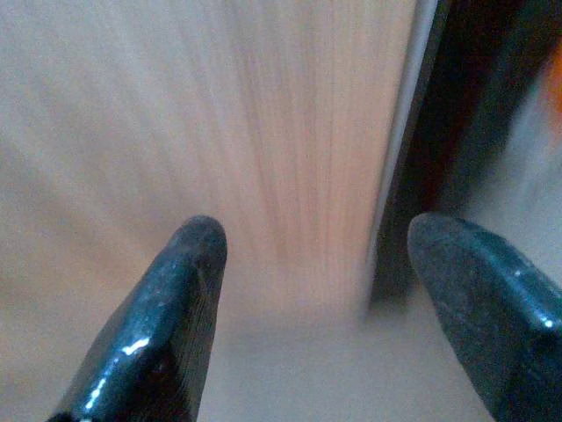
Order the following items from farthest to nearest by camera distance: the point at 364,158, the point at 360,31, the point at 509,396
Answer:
1. the point at 364,158
2. the point at 360,31
3. the point at 509,396

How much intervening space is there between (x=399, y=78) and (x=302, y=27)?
9.5 centimetres

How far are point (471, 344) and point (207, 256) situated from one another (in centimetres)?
6.0

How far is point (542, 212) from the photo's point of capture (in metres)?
0.361

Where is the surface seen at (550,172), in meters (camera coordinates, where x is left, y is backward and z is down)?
(-0.260, -0.334, -0.030)

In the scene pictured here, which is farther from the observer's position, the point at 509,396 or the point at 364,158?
the point at 364,158

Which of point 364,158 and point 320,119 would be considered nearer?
point 320,119

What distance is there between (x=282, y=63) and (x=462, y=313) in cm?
22.4

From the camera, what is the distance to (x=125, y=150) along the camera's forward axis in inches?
11.67

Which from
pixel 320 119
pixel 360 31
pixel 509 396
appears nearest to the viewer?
pixel 509 396

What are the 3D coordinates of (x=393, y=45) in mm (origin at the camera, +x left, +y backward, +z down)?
(-84, -258, -117)

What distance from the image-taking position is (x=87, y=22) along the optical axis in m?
0.214

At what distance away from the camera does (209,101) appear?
0.272m

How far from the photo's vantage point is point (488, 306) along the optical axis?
0.067 m

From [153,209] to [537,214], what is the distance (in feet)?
1.321

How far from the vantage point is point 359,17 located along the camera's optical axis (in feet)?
0.779

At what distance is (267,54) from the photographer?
0.249 m

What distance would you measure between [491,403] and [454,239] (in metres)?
0.033

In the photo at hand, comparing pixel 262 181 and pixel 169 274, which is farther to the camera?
pixel 262 181

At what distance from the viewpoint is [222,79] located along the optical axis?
25.9 cm

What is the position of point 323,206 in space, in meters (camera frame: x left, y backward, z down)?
(-0.050, -0.405, 0.002)

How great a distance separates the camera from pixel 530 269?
64 millimetres

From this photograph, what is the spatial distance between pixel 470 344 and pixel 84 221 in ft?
1.231
